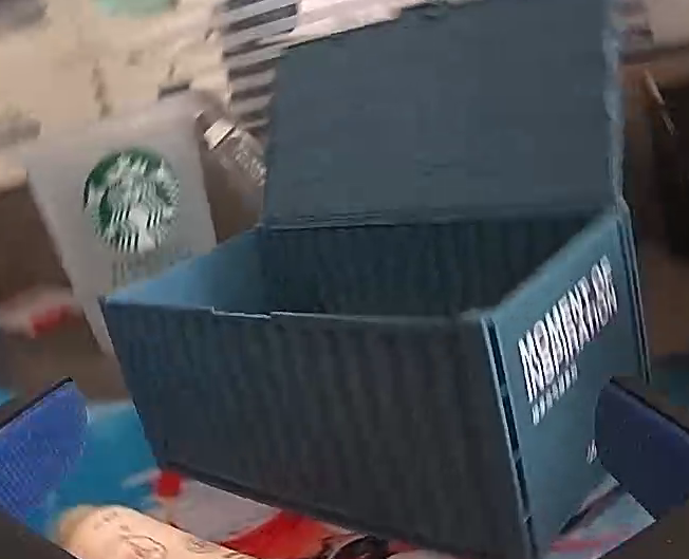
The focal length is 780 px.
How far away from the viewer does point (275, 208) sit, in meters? Roughly 0.436 m
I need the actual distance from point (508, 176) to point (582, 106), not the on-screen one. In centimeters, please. Roughly 4.5 cm
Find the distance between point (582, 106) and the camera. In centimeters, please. Roughly 31.2 cm
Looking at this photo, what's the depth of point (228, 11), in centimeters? Roughly 67.7 cm
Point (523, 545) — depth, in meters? Roughly 0.248 m
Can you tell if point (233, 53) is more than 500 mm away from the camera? Yes
